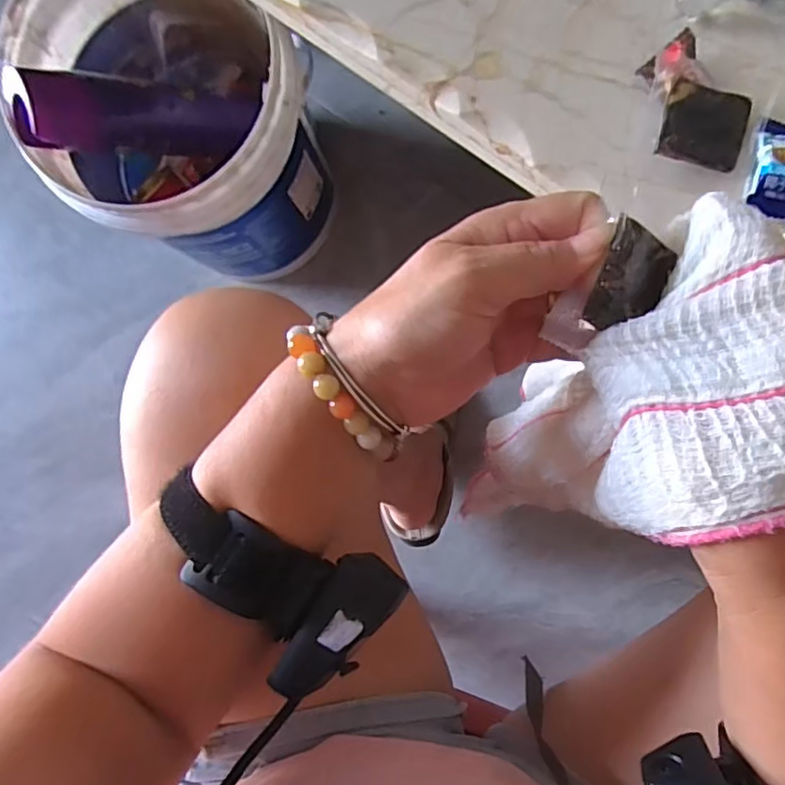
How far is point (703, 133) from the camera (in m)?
0.283
